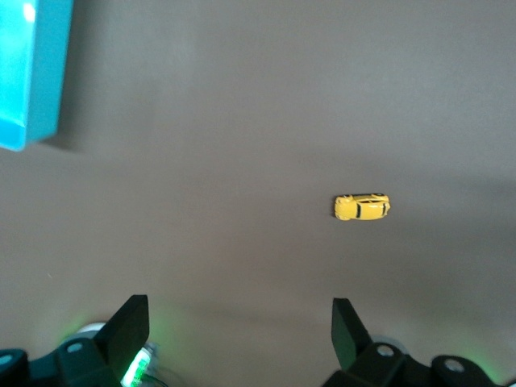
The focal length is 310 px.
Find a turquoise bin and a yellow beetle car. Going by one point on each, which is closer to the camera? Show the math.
Turquoise bin: at (35, 26), depth ≈ 41.8 cm
Yellow beetle car: at (359, 205), depth ≈ 58.6 cm
Compare the depths: 41.8 < 58.6
Closer to the camera: turquoise bin
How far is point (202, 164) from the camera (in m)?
0.58
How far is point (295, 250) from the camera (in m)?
0.65
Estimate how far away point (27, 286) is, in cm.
64.3
